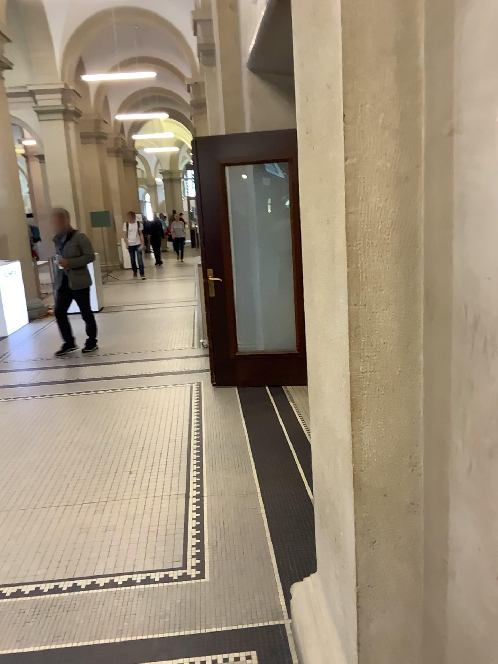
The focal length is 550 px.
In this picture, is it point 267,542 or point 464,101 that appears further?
point 267,542

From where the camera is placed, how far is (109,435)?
4.03 meters

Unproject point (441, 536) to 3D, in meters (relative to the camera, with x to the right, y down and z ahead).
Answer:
(0.43, 0.47, 1.26)

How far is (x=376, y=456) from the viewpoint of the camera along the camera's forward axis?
1.33m

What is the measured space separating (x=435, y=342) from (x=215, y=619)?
157cm

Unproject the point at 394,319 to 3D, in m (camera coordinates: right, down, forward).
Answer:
(0.33, -0.03, 1.27)

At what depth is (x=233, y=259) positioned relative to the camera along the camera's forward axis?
194 inches

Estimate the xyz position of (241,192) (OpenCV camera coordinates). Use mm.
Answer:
(-78, -1227, 4910)

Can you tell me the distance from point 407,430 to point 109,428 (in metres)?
3.23

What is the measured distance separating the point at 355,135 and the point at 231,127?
3939 millimetres

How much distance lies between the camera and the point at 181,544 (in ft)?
8.70

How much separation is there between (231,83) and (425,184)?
4184 millimetres

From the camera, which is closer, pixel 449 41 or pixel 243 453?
pixel 449 41

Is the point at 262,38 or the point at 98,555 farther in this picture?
the point at 262,38

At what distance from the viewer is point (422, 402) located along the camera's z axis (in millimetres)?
1284

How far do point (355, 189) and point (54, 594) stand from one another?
6.98 ft

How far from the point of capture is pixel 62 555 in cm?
262

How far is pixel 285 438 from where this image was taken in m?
3.77

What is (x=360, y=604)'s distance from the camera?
1411 mm

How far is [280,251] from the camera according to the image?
15.9ft

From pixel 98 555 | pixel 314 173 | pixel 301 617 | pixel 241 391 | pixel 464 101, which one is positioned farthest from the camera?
pixel 241 391

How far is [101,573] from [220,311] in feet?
9.03

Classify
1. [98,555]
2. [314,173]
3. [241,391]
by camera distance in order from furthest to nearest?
[241,391]
[98,555]
[314,173]
